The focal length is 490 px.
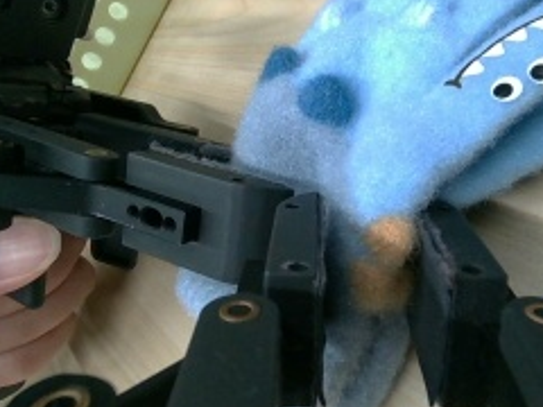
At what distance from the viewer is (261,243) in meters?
0.095

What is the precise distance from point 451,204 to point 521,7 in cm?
3.9

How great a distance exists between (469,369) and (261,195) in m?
0.046

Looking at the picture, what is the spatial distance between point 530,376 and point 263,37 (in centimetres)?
17.4

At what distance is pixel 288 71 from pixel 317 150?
0.069 ft

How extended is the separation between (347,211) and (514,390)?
41mm

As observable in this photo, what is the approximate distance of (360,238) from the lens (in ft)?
0.287

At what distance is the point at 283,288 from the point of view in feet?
0.226

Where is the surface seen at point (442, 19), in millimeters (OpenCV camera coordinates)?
(34, -36, 93)

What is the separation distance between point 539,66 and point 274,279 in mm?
56

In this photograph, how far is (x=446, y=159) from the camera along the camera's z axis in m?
0.083

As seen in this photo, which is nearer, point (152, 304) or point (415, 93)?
point (415, 93)

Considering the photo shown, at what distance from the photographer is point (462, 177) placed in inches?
3.38

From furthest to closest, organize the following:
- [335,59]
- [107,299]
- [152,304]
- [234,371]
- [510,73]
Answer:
[107,299], [152,304], [335,59], [510,73], [234,371]

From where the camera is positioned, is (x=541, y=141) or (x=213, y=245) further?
(x=213, y=245)

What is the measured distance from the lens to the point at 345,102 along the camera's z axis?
0.099 m

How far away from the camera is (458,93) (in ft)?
0.275

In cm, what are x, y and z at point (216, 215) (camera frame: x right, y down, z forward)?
(-1.1, 0.3, 10.4)

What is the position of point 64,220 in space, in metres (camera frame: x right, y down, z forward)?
(-0.050, 0.004, 0.126)

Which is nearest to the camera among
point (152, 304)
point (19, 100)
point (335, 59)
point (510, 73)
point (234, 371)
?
point (234, 371)

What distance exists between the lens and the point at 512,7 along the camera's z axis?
0.286ft

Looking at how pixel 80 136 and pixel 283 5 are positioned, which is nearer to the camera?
pixel 80 136

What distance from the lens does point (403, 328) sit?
0.091m
